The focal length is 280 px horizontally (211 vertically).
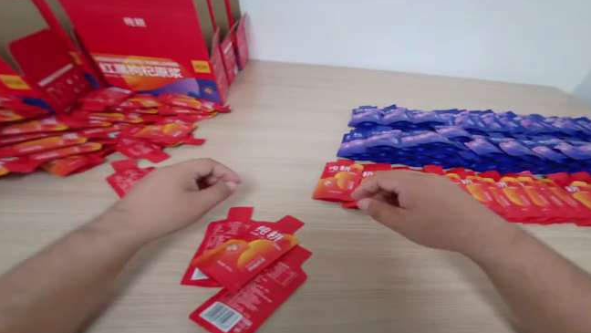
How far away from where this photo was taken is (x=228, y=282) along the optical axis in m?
0.296

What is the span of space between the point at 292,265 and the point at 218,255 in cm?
8.3

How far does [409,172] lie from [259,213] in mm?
232

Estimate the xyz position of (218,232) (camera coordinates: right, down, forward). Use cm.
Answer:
(-9.3, 10.9, 36.7)

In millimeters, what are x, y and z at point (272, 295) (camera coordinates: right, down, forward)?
(-23, 177, 290)

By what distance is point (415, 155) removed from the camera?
479mm

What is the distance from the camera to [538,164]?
42.6cm

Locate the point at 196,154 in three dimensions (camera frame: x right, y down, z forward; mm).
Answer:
(-168, -26, 536)

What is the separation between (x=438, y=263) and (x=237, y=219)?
10.51 inches

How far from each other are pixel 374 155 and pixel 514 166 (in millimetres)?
242

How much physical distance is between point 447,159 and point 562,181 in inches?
8.43

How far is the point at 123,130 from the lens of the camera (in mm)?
573

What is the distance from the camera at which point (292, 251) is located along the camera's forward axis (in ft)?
1.131

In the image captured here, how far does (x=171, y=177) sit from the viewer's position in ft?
0.991

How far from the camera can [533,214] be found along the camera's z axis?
36.3 centimetres

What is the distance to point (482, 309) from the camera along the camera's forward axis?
0.858 feet

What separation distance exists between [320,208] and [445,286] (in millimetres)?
204

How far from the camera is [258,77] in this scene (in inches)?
36.38

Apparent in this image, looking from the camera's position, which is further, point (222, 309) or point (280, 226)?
point (280, 226)
